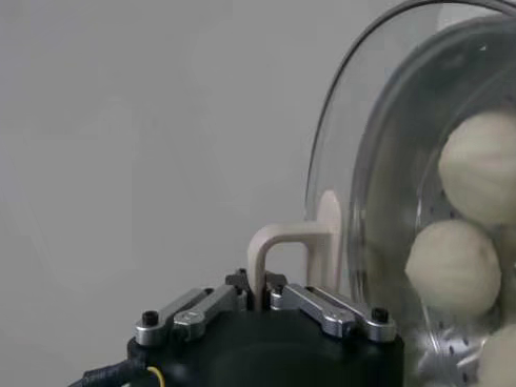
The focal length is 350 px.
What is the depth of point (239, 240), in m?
0.528
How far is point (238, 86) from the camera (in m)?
0.506
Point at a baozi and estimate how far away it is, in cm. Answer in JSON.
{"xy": [497, 164], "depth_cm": 22.1}
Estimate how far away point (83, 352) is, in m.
0.536
